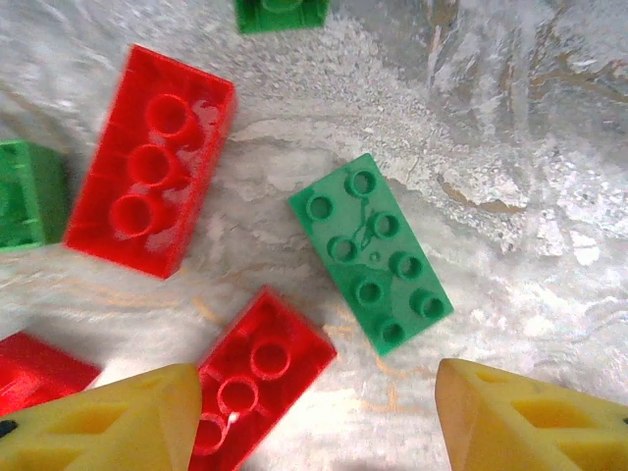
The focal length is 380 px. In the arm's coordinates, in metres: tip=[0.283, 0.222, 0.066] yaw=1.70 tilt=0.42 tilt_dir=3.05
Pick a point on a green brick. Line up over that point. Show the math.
Green brick: at (370, 252)
Going straight down, the gripper lands at: (308, 337)
Error right in the image ≈ 0.022 m
Error up in the image ≈ 0.027 m
Image right, in the arm's axes = (cos(yaw), sin(yaw)) = (cos(1.70), sin(1.70)) = (-0.129, 0.992)
Image up, in the arm's axes = (-sin(yaw), cos(yaw)) = (-0.992, -0.129)
Move = error right × image right + error up × image up = 0.022 × (-0.129, 0.992) + 0.027 × (-0.992, -0.129) = (-0.030, 0.018) m
Goal = tip + move = (0.283, 0.222) + (-0.030, 0.018) = (0.253, 0.240) m
Distance to move = √((-0.030)² + 0.018²) = 0.035 m
Lined up before moving (within 0.02 m)? 0.035 ≥ 0.02, so no
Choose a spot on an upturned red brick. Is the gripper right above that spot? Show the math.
Upturned red brick: at (257, 364)
Going straight down, the gripper lands at: (308, 337)
Error right in the image ≈ -0.017 m
Error up in the image ≈ -0.007 m
Image right, in the arm's axes = (cos(yaw), sin(yaw)) = (cos(1.70), sin(1.70)) = (-0.129, 0.992)
Image up, in the arm's axes = (-sin(yaw), cos(yaw)) = (-0.992, -0.129)
Move = error right × image right + error up × image up = -0.017 × (-0.129, 0.992) + (-0.007) × (-0.992, -0.129) = (0.009, -0.016) m
Goal = tip + move = (0.283, 0.222) + (0.009, -0.016) = (0.292, 0.206) m
Distance to move = √(0.009² + (-0.016)²) = 0.018 m
Lined up (within 0.02 m)? 0.018 < 0.02, so yes
